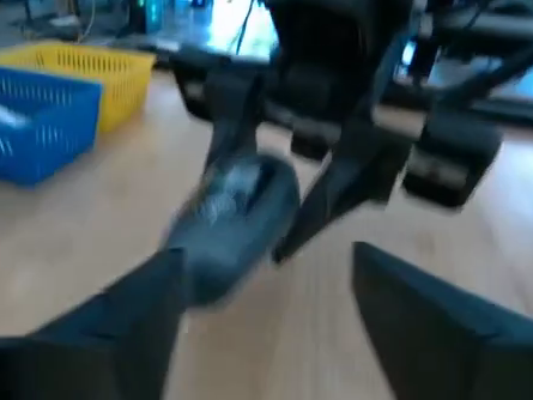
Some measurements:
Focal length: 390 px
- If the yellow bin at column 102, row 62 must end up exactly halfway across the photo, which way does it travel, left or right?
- Right
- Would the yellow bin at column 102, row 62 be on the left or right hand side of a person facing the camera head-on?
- Right
